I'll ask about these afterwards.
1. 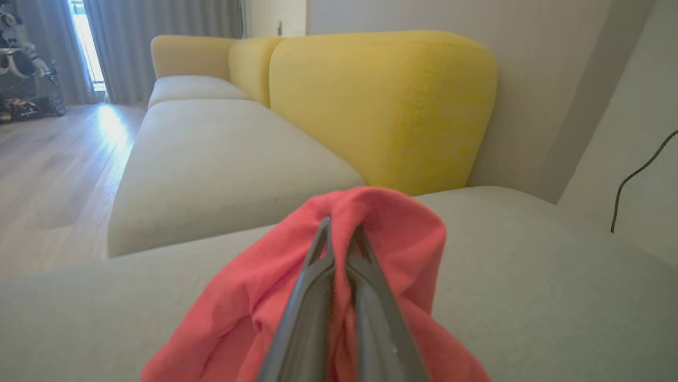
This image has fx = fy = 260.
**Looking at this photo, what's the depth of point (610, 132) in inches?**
around 23.3in

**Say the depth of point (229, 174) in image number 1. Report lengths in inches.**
around 22.2in

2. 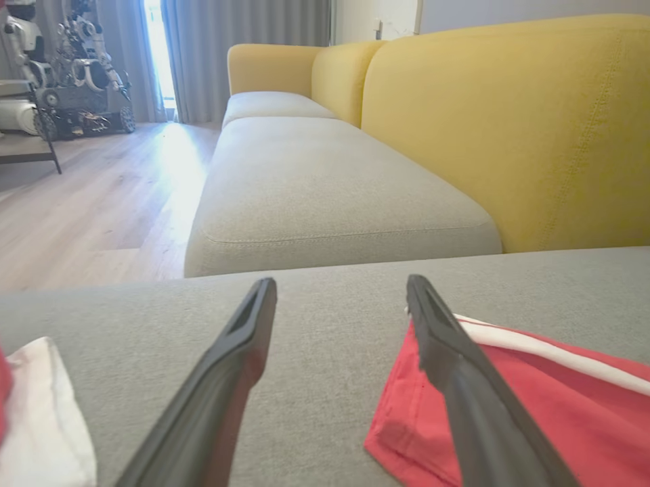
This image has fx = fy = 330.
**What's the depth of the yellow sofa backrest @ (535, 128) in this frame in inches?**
around 22.1in

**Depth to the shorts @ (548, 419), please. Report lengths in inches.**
around 7.0in

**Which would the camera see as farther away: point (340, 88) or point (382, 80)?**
point (340, 88)

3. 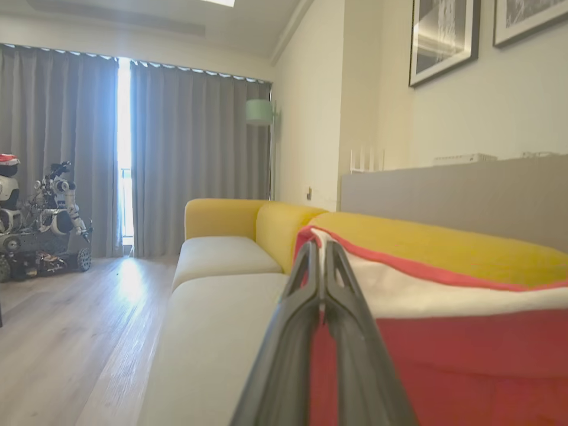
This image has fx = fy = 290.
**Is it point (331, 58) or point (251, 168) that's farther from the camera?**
point (251, 168)

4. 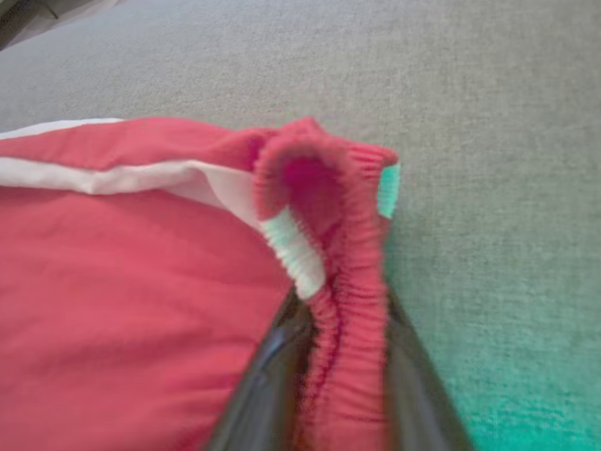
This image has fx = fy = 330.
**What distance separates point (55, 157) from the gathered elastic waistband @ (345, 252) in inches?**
around 5.5in

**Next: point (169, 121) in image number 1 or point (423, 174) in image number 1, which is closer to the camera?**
point (423, 174) in image number 1

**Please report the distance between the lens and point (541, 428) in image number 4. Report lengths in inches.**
around 2.6in

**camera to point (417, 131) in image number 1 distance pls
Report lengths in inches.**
around 23.5in

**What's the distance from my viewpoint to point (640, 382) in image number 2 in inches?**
around 7.1in

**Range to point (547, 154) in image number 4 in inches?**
around 3.7in

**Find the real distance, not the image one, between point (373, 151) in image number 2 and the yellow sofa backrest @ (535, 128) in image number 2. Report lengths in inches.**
around 16.6in

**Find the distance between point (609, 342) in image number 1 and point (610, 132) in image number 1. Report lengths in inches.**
around 23.6in

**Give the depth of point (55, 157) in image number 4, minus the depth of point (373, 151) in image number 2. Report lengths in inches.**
-29.8in

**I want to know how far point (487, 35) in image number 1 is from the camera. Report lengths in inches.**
around 26.7in

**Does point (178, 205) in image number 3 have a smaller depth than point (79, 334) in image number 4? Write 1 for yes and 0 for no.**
0

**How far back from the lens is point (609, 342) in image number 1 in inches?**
around 9.8in

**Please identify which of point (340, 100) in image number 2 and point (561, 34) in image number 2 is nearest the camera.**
point (561, 34) in image number 2

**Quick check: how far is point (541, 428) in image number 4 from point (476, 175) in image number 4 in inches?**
around 2.8in

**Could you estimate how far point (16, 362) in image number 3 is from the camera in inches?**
around 50.7in

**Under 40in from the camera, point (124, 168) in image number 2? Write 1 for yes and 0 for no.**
0

